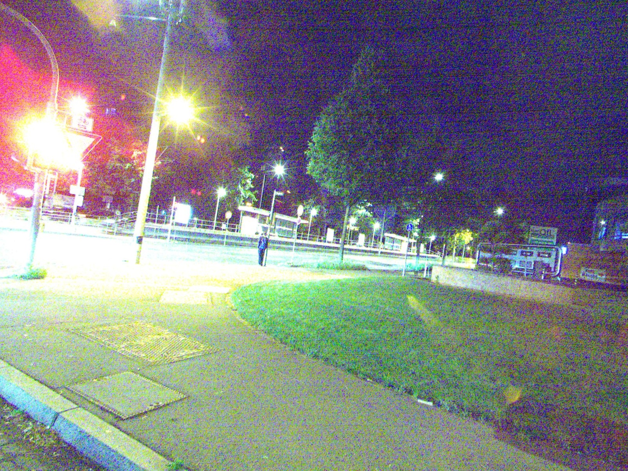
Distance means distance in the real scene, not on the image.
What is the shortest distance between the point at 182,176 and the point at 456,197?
2076 inches

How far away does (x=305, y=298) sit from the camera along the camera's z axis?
25.1 feet

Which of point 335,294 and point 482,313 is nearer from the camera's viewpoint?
point 482,313

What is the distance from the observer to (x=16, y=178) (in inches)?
1877

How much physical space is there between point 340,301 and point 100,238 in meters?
21.3

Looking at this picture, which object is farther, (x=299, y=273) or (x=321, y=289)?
(x=299, y=273)

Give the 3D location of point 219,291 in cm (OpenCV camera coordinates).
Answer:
(-224, 128, 932)

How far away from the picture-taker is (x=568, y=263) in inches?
2166

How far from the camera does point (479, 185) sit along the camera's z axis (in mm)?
43395

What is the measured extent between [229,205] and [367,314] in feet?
177

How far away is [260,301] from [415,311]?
3089 mm

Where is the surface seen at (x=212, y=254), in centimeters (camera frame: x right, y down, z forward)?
(-614, 112, 2391)

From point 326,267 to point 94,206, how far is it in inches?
2741

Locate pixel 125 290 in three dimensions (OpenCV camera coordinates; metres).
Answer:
(-3.86, 1.09, 8.14)

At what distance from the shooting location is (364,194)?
23879mm

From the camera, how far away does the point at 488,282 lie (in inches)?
299

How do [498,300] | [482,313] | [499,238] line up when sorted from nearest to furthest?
[482,313]
[498,300]
[499,238]

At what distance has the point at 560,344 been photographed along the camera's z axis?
5092mm

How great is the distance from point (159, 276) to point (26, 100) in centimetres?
4713

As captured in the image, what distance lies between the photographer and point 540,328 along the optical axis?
5548 millimetres

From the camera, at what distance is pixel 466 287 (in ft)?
25.8

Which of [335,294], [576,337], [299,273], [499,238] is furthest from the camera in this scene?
[299,273]

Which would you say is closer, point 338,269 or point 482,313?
point 482,313
